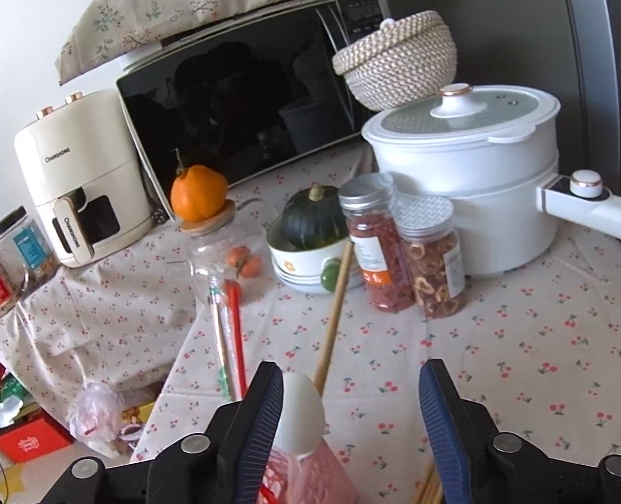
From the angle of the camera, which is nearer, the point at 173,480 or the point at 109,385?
the point at 173,480

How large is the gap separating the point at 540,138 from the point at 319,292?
315mm

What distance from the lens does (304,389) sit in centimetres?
19.6

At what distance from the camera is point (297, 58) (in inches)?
22.32

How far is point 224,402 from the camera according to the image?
1.283 feet

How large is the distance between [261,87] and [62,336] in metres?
0.584

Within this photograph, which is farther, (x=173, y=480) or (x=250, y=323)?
(x=250, y=323)

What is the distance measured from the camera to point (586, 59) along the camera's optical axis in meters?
0.404

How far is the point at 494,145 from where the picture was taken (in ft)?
1.036

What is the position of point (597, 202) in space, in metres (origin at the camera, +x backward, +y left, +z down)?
(-0.288, -0.269, -0.050)

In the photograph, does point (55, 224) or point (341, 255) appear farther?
point (55, 224)

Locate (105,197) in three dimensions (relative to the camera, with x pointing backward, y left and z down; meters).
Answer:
(-0.614, 0.368, -0.099)

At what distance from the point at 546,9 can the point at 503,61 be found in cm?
15.8

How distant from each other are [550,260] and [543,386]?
7.28 inches

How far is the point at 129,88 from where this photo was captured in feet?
1.652

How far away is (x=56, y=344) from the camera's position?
626 mm

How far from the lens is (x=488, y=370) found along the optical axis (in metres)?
0.314

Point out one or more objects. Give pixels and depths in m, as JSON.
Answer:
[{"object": "basket", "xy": [322, 503], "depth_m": 0.207}]
